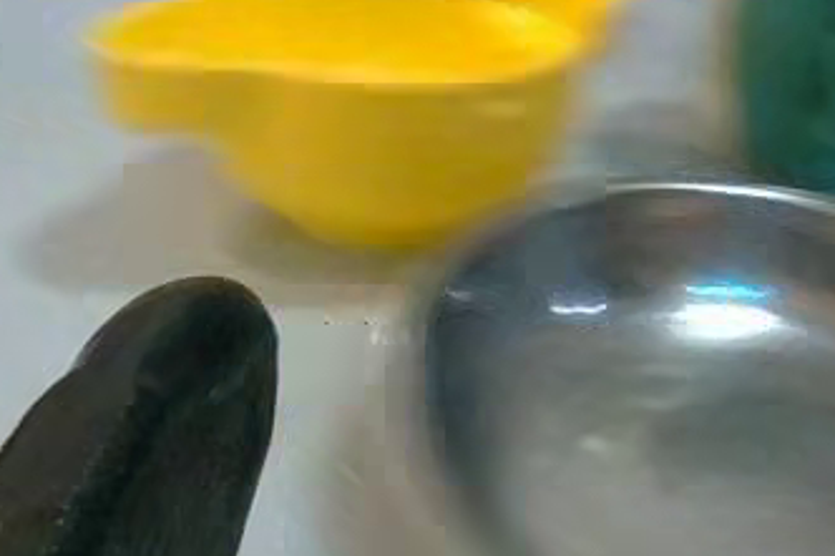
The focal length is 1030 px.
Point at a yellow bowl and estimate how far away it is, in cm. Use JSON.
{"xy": [411, 139], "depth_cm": 23.0}
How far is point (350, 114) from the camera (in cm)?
22.6
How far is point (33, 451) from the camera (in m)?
0.067
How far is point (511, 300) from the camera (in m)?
0.229
